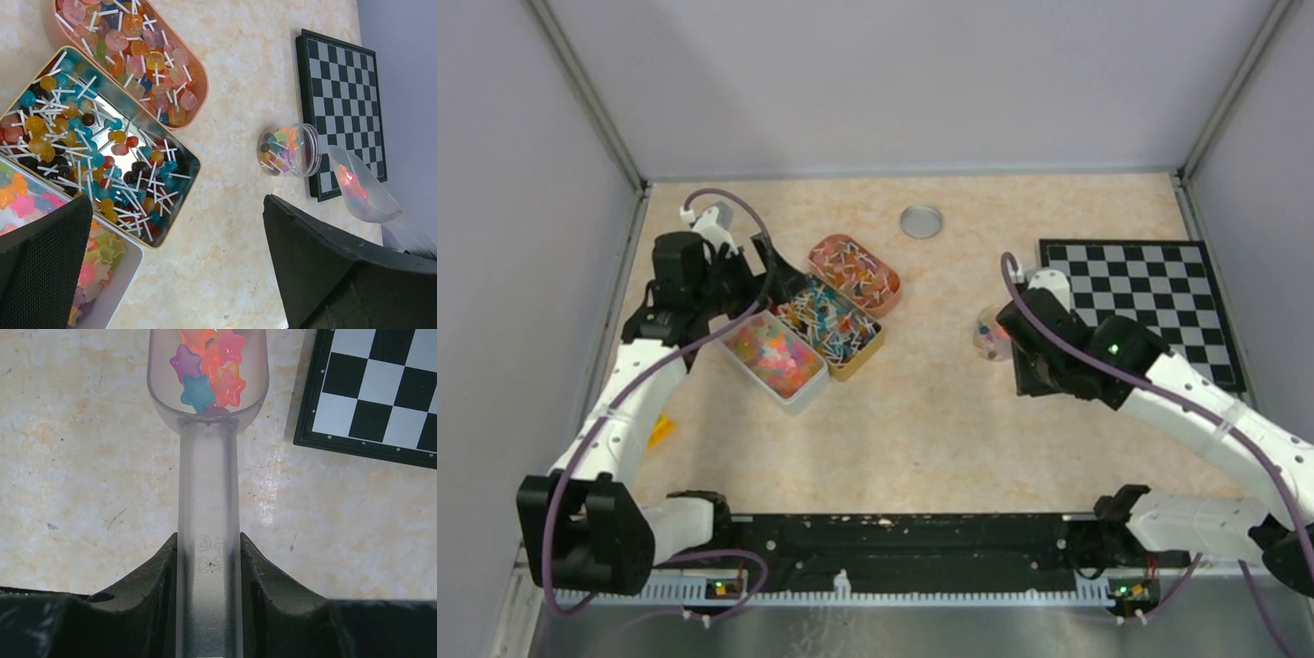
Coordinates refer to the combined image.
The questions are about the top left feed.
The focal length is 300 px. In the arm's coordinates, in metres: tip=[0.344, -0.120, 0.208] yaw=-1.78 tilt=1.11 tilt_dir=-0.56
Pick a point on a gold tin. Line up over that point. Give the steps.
Gold tin: pixel (119, 103)
Going straight down, the gripper lands at: (73, 201)
Gap right in the picture: about 0.035 m
Gap up in the picture: about 0.105 m
Picture right, in the arm's axes = (cos(yaw), sin(yaw)) = (cos(-1.78), sin(-1.78)) = (-0.208, -0.978)
Picture up, in the arm's axes = (-sin(yaw), cos(yaw)) = (0.978, -0.208)
Move = gap right * picture right + gap up * picture up = 0.035 * (-0.208, -0.978) + 0.105 * (0.978, -0.208) = (0.095, -0.056) m
Goal = tip + move = (0.344, -0.120) + (0.095, -0.056) = (0.439, -0.176) m
Distance to move = sqrt(0.095^2 + (-0.056)^2) = 0.110 m
Already lined up (within 0.02 m)? 0.110 >= 0.02, so no
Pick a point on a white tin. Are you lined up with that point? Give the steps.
White tin: pixel (113, 291)
Going straight down, the gripper lands at: (73, 201)
Gap right in the picture: about 0.033 m
Gap up in the picture: about -0.086 m
Picture right, in the arm's axes = (cos(yaw), sin(yaw)) = (cos(-1.78), sin(-1.78)) = (-0.208, -0.978)
Picture up, in the arm's axes = (-sin(yaw), cos(yaw)) = (0.978, -0.208)
Move = gap right * picture right + gap up * picture up = 0.033 * (-0.208, -0.978) + (-0.086) * (0.978, -0.208) = (-0.091, -0.014) m
Goal = tip + move = (0.344, -0.120) + (-0.091, -0.014) = (0.253, -0.134) m
Distance to move = sqrt((-0.091)^2 + (-0.014)^2) = 0.092 m
Lined up (within 0.02 m)? 0.092 >= 0.02, so no
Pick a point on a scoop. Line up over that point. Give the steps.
Scoop: pixel (361, 185)
Going straight down, the gripper lands at: (73, 201)
Gap right in the picture: about 0.342 m
Gap up in the picture: about 0.025 m
Picture right, in the arm's axes = (cos(yaw), sin(yaw)) = (cos(-1.78), sin(-1.78)) = (-0.208, -0.978)
Picture up, in the arm's axes = (-sin(yaw), cos(yaw)) = (0.978, -0.208)
Move = gap right * picture right + gap up * picture up = 0.342 * (-0.208, -0.978) + 0.025 * (0.978, -0.208) = (-0.047, -0.340) m
Goal = tip + move = (0.344, -0.120) + (-0.047, -0.340) = (0.297, -0.460) m
Distance to move = sqrt((-0.047)^2 + (-0.340)^2) = 0.343 m
Already lined up (within 0.02 m)? 0.343 >= 0.02, so no
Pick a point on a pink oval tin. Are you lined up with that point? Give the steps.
Pink oval tin: pixel (198, 103)
Going straight down, the gripper lands at: (73, 201)
Gap right in the picture: about 0.133 m
Gap up in the picture: about 0.120 m
Picture right, in the arm's axes = (cos(yaw), sin(yaw)) = (cos(-1.78), sin(-1.78)) = (-0.208, -0.978)
Picture up, in the arm's axes = (-sin(yaw), cos(yaw)) = (0.978, -0.208)
Move = gap right * picture right + gap up * picture up = 0.133 * (-0.208, -0.978) + 0.120 * (0.978, -0.208) = (0.090, -0.155) m
Goal = tip + move = (0.344, -0.120) + (0.090, -0.155) = (0.434, -0.275) m
Distance to move = sqrt(0.090^2 + (-0.155)^2) = 0.179 m
Lined up (within 0.02 m)? 0.179 >= 0.02, so no
